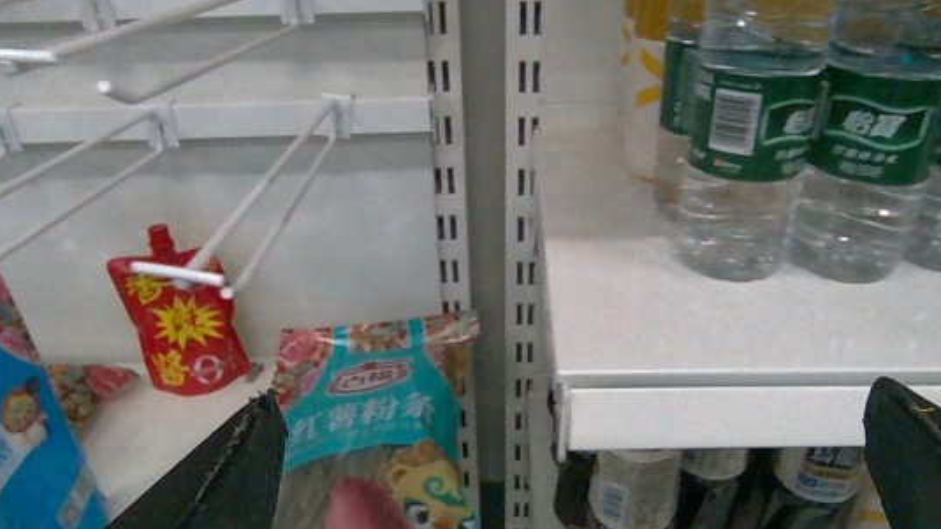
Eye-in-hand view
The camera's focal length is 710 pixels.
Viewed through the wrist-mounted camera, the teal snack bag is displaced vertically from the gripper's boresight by 32.9 cm down.
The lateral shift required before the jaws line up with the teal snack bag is 9.0 cm to the left.
